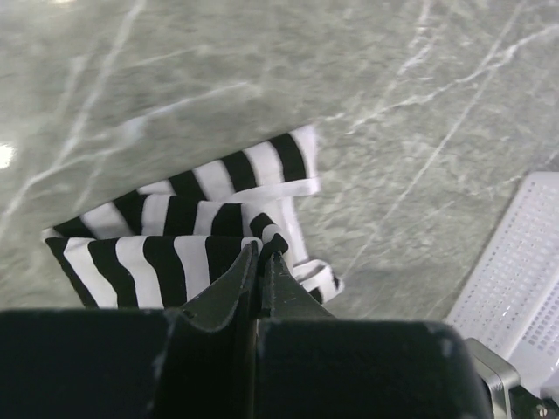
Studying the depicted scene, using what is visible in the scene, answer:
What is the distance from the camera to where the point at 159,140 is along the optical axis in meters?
0.225

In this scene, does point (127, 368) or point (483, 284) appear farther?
point (483, 284)

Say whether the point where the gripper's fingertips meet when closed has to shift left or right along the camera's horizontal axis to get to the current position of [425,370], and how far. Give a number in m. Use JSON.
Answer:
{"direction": "right", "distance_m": 0.019}

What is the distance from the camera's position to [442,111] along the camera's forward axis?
34.3 centimetres

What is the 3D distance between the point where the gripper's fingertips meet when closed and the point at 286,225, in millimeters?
152

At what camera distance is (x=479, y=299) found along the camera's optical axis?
0.483 m

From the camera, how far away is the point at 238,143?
0.828ft

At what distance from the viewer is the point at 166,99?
217 mm

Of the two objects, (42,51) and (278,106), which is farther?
(278,106)

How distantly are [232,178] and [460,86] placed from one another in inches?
10.04

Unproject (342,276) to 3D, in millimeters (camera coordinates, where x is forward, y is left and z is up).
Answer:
(371, -70, -70)

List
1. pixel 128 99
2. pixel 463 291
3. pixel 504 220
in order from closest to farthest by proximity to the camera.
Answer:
1. pixel 128 99
2. pixel 504 220
3. pixel 463 291

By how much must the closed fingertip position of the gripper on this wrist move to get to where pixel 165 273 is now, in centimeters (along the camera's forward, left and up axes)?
(6.1, 6.4, -2.0)

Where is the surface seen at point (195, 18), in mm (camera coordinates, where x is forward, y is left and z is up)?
(206, 50, 117)

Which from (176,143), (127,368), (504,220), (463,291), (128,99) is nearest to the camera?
(127,368)

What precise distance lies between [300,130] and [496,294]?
0.381 m

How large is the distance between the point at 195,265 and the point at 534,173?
1.591 ft

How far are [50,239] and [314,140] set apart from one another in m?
0.202

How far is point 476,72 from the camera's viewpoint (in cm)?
34.4

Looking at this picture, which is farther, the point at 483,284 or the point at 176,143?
the point at 483,284

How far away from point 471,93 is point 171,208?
1.058ft

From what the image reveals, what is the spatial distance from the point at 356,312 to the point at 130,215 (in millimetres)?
293

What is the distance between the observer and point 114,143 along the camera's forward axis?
213 mm

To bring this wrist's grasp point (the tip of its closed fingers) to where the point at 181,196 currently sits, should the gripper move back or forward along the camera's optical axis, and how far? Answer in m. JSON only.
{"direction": "forward", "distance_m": 0.085}

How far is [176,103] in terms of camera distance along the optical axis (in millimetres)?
221

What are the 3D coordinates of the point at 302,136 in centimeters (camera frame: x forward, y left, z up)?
(27.2, -1.9, 6.0)

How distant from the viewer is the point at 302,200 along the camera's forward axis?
11.89 inches
